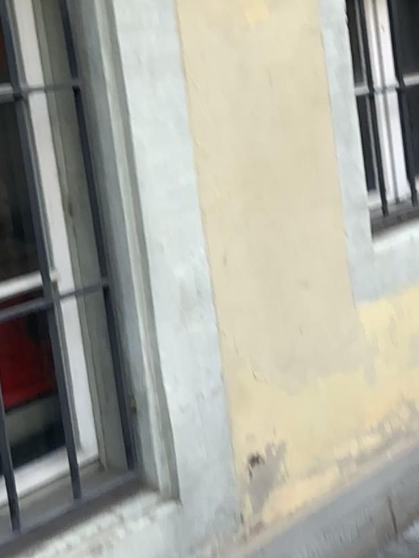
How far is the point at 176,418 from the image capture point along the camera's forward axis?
2.37m

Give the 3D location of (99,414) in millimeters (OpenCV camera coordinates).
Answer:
(-231, 286, 2425)

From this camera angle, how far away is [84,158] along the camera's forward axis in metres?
2.30

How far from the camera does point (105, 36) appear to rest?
7.16 ft

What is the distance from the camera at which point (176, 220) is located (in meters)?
2.34

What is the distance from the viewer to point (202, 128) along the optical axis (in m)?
2.37

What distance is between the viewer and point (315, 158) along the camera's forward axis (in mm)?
2628

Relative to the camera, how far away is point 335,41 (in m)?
2.72

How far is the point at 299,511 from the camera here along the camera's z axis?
8.70ft

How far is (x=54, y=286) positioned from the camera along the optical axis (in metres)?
2.26
